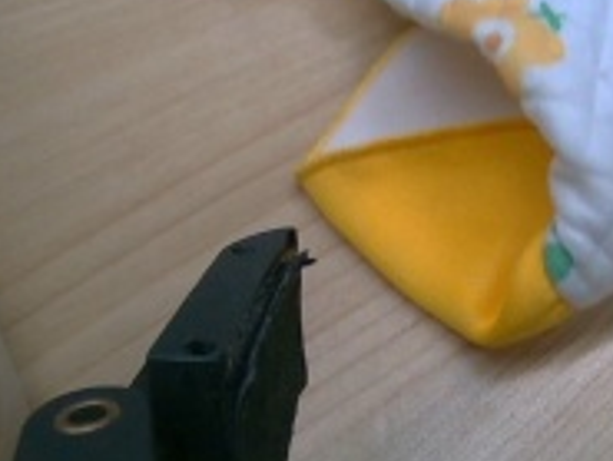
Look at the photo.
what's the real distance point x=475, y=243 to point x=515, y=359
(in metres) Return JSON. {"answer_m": 0.025}
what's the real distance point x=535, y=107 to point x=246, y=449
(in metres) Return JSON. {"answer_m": 0.084}
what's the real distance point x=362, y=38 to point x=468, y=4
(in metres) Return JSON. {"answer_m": 0.058}
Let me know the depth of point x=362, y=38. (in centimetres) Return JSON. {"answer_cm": 19.7}
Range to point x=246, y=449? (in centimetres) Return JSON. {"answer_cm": 7.5}
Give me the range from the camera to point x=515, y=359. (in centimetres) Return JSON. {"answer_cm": 14.2}
